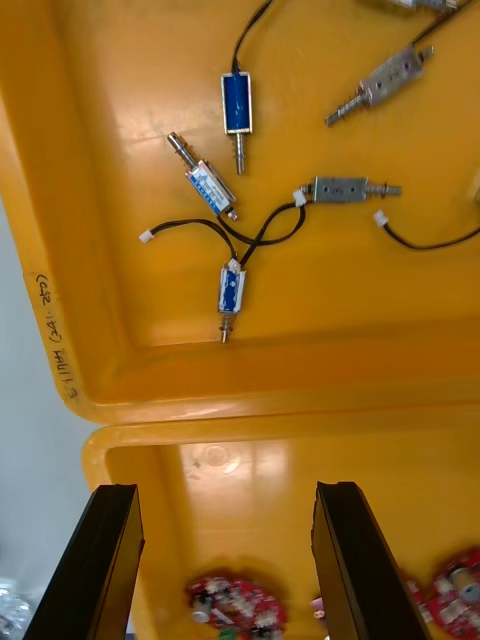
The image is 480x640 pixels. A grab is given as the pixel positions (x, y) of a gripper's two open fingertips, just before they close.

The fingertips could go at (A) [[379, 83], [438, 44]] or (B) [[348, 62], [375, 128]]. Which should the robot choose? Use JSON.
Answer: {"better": "B", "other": "finger_hits_object"}

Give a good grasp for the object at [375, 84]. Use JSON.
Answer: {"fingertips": [[350, 63], [382, 125]]}

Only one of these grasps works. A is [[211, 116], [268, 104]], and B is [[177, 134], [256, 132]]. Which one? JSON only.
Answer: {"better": "A", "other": "blocked"}

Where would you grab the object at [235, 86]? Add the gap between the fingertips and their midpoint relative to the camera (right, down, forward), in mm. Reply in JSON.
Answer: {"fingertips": [[206, 120], [271, 115]], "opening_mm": 37, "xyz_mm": [5, -110, 224]}

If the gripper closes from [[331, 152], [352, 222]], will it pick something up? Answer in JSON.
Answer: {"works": true}

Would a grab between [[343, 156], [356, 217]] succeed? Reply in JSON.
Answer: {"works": true}

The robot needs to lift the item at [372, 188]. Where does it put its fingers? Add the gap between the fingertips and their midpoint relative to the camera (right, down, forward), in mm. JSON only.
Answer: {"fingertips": [[332, 154], [350, 221]], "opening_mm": 40, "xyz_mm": [66, -72, 232]}

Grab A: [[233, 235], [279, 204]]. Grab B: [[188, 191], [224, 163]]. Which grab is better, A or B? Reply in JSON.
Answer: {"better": "B", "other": "misses"}

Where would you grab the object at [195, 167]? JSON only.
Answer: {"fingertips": [[181, 194], [230, 158]]}

